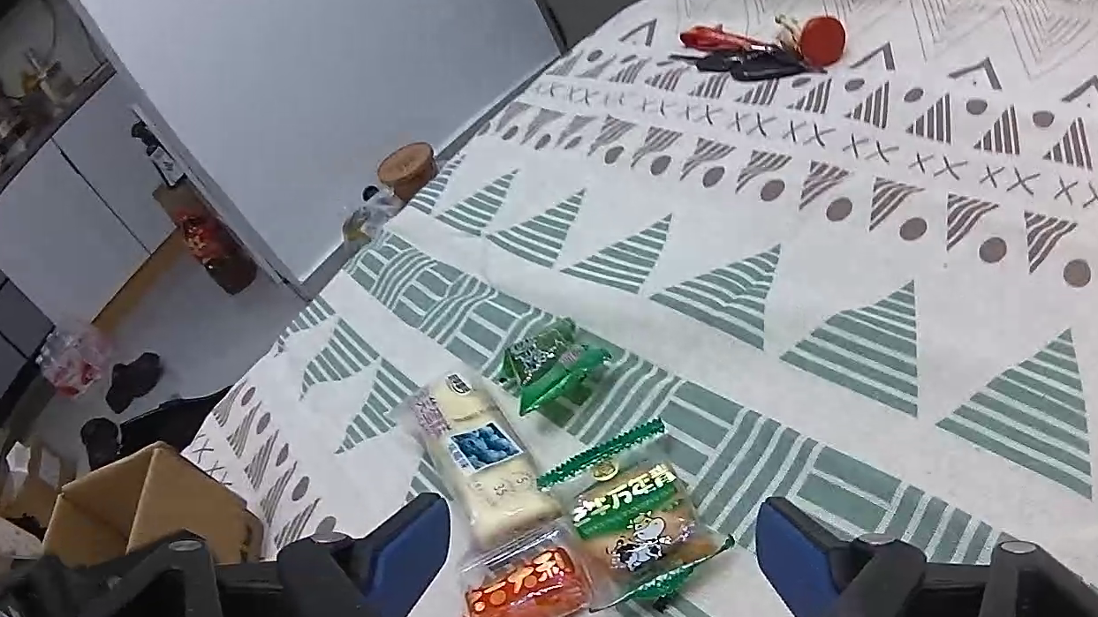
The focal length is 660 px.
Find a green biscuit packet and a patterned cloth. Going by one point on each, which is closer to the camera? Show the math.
Green biscuit packet: at (544, 367), depth ≈ 33.6 cm
Patterned cloth: at (957, 288), depth ≈ 28.2 cm
Comparison: 28.2 < 33.6
Closer to the camera: patterned cloth
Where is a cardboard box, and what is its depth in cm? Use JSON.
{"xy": [151, 495], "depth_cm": 30.5}
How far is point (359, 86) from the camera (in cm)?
135.9
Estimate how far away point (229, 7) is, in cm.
107.9
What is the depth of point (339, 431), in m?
0.414
